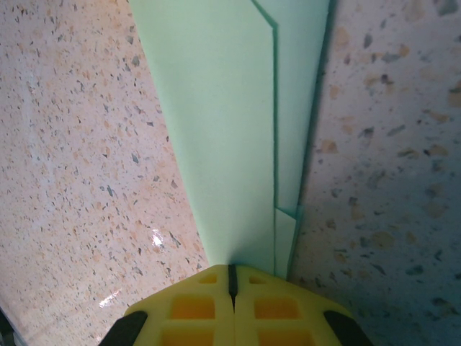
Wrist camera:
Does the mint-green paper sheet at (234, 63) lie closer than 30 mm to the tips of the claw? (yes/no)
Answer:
No.
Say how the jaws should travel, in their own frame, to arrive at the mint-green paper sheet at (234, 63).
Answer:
Left by 1 mm, up by 66 mm and forward by 9 mm.
